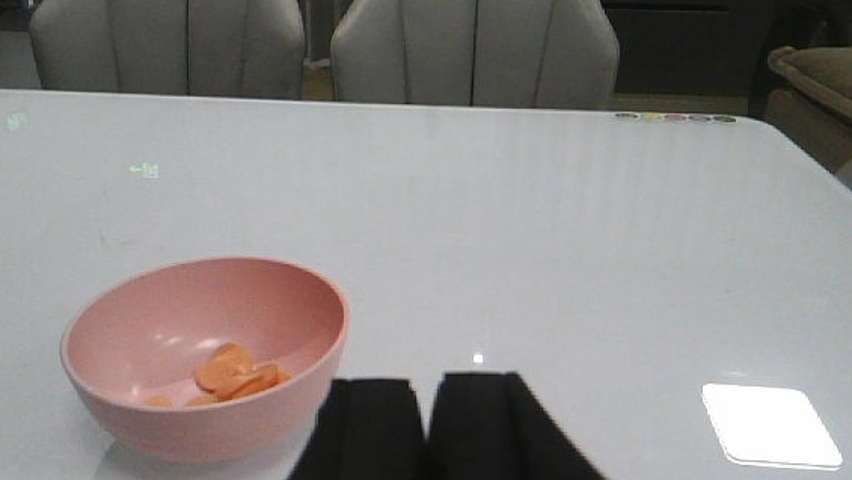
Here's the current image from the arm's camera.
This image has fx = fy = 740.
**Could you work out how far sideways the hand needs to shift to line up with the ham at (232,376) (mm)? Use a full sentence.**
To line the gripper up with the ham at (232,376), it needs to move 100 millimeters to the left.

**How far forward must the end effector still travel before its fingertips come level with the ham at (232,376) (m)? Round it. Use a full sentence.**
The along-axis distance from the fingertips to the ham at (232,376) works out to 0.25 meters.

